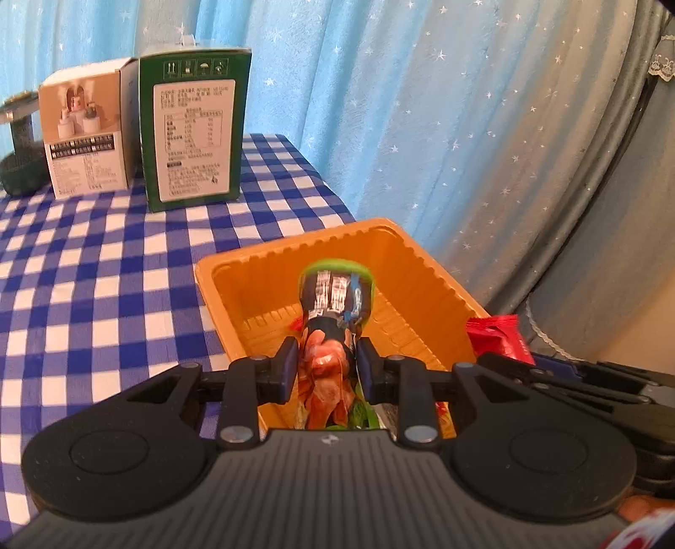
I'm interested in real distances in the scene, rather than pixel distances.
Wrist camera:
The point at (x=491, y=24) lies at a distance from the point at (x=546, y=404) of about 805 mm.
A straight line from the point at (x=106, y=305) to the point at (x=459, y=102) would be 783 mm long.
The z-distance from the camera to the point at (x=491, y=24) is 493 mm.
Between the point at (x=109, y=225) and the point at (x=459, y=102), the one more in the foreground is the point at (x=109, y=225).
